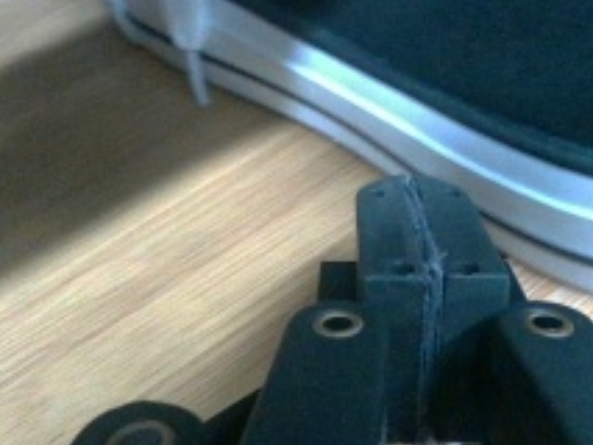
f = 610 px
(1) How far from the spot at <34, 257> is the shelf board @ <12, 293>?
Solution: 1.0 centimeters
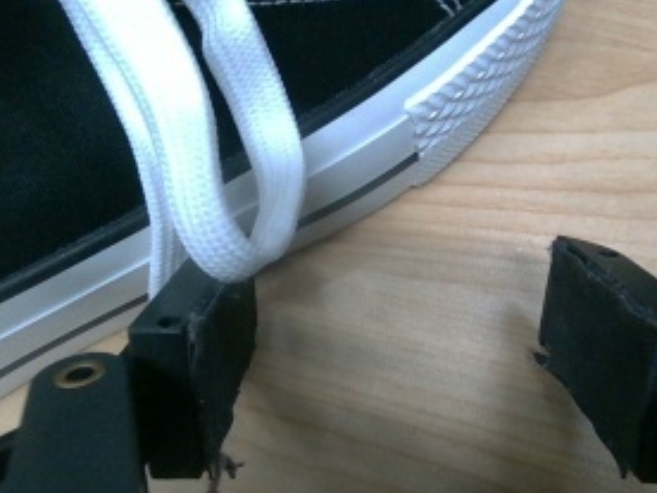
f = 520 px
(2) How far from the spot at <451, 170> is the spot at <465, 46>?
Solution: 3.9 centimeters
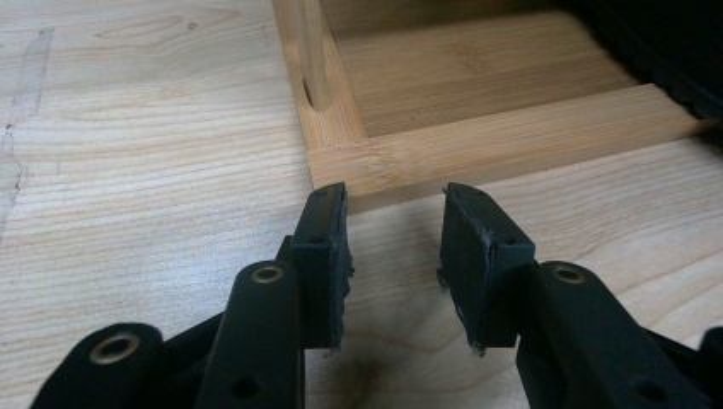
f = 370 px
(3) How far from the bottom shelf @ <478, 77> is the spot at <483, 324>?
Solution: 10.3 centimeters
